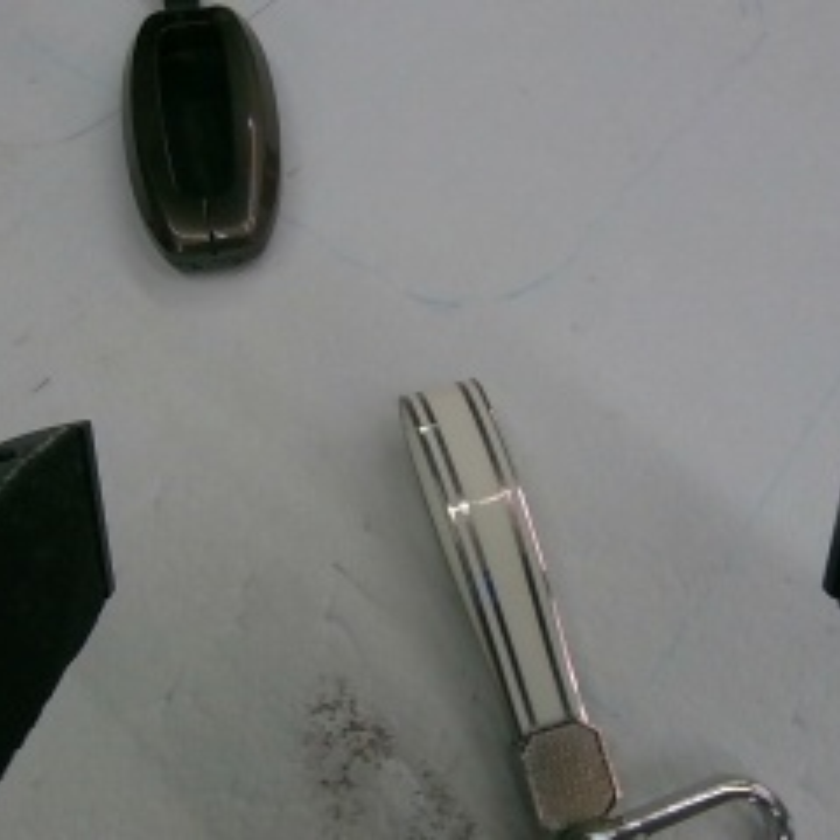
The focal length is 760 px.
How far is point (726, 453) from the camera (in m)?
0.178
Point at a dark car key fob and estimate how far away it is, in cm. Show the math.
Location: (204, 134)
Edges: (127, 136), (278, 136)
Size in the image = 278 - 127 = 151 px
Real size ~ 3.9 cm
Distance from the camera = focal length * real size / size in the image = 760 * 3.9 / 151 = 19.6 cm
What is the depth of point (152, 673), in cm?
15.2
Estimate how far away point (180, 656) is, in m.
0.154
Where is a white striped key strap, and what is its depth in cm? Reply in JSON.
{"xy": [491, 561], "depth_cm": 14.9}
